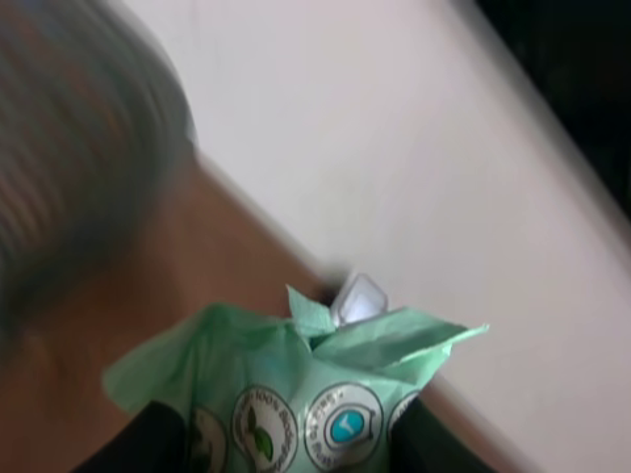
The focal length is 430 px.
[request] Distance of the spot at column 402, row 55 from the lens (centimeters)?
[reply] About 47.6 cm.
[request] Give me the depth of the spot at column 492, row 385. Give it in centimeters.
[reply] About 78.8 cm.
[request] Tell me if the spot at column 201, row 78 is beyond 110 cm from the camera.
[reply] no
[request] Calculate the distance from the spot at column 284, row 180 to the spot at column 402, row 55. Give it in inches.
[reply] Close to 9.0 in.
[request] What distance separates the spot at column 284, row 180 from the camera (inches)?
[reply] Approximately 24.1 in.
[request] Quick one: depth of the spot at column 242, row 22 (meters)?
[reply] Roughly 0.488 m from the viewpoint.
